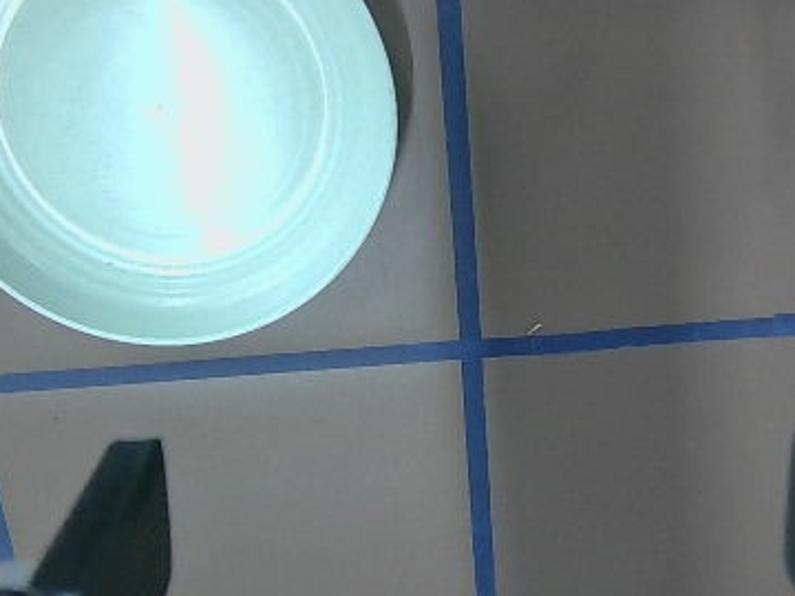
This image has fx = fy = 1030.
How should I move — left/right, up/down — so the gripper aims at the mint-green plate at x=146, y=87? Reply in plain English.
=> 12.2 cm left and 3.1 cm up to line up with the mint-green plate at x=146, y=87.
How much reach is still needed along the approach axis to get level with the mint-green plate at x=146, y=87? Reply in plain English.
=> About 27.3 cm along the axis.
